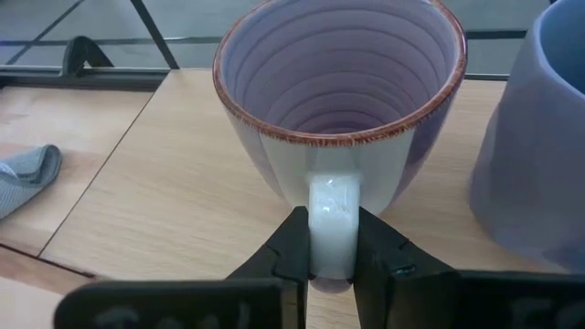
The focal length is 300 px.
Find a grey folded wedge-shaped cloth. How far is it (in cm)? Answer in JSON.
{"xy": [22, 174], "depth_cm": 28.0}
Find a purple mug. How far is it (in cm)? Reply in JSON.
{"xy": [340, 109], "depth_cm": 15.7}
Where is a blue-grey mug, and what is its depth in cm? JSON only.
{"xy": [539, 137], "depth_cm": 9.2}
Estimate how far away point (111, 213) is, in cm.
21.0
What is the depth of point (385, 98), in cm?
14.3
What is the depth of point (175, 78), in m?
0.290
